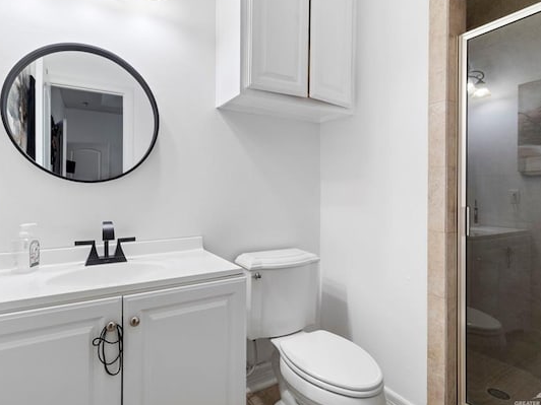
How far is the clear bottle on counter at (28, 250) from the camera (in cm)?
127.0
